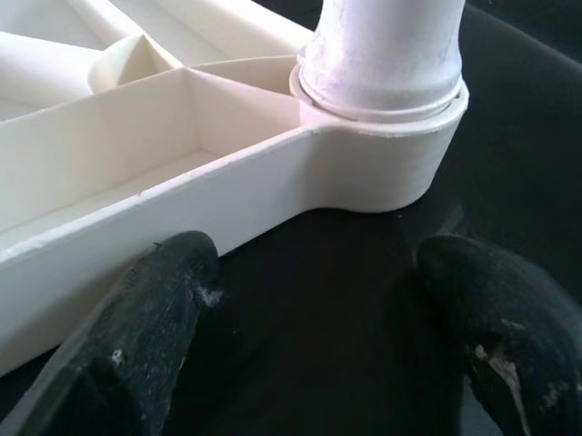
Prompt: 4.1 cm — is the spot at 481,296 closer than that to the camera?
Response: no

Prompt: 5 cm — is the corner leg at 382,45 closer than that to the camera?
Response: no

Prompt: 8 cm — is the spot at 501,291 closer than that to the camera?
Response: yes

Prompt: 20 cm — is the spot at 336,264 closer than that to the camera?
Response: yes

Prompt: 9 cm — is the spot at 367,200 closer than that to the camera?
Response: no

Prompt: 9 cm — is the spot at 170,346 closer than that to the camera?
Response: yes

